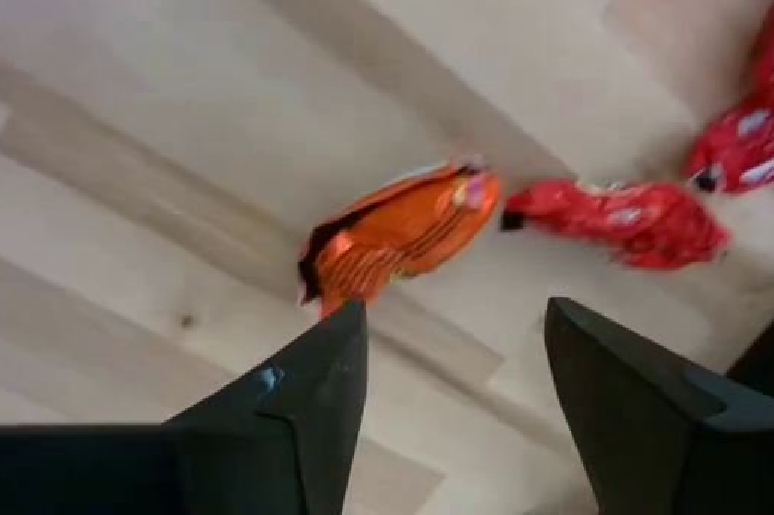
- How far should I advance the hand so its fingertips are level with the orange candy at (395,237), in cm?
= 5.1
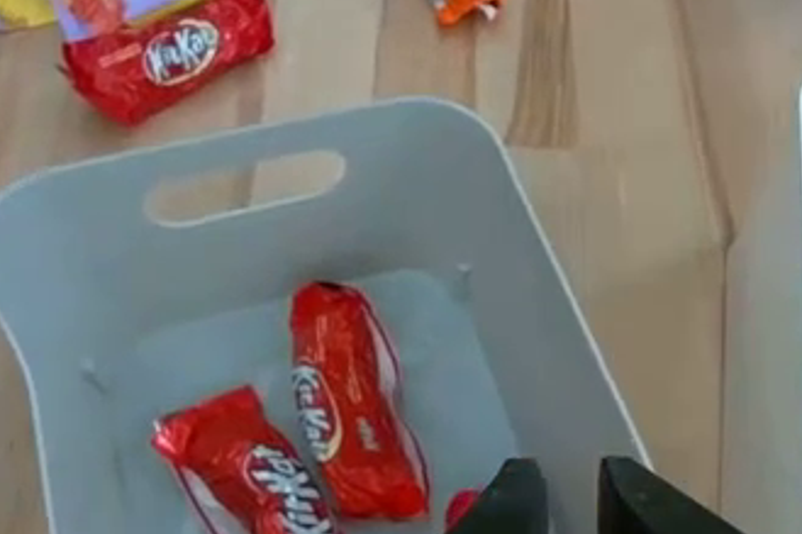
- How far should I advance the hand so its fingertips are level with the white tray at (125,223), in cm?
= 12.6
